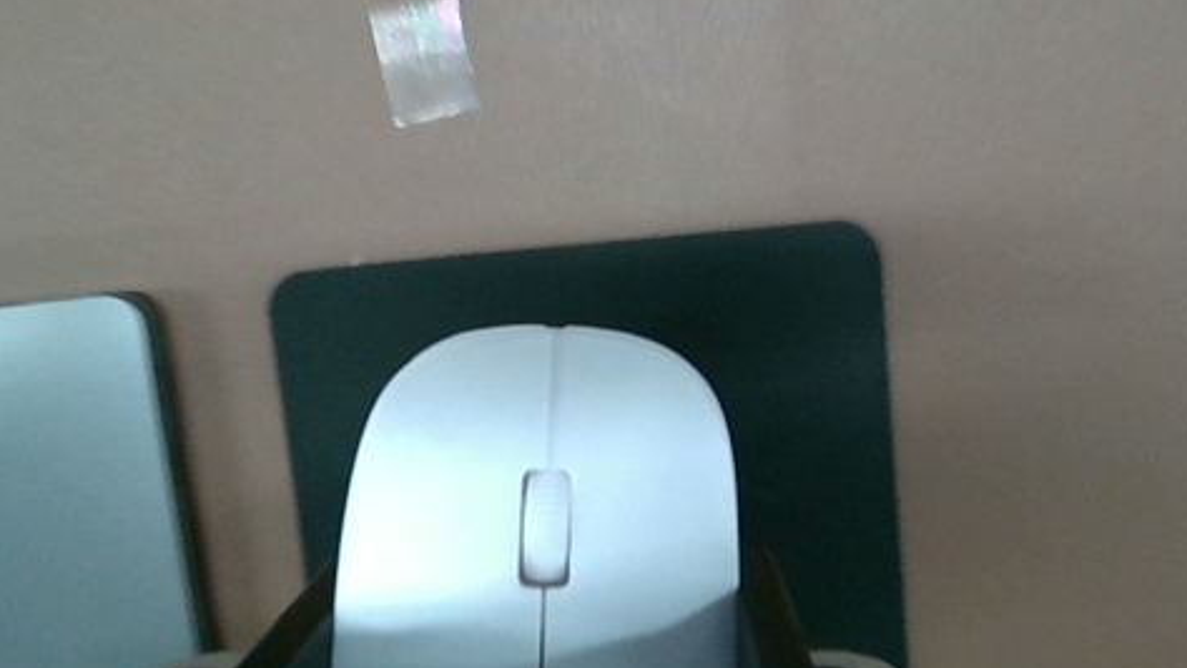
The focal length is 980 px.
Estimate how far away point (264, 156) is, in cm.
25.5
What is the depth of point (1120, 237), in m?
0.247
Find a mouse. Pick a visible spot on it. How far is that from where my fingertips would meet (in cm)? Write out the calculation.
Where the fingertips would meet: pixel (546, 599), depth ≈ 16.4 cm
Mouse: pixel (535, 596), depth ≈ 13.5 cm
Forward = object depth - fingertip depth = 13.5 - 16.4 = -2.9 cm
Right of the fingertips ≈ 0.0 cm
Down from the fingertips ≈ -1.1 cm
Distance = √(forward² + right² + down²) = √((-2.9)² + 0.0² + (-1.1)²) = 3.1 cm
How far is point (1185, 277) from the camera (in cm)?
24.8
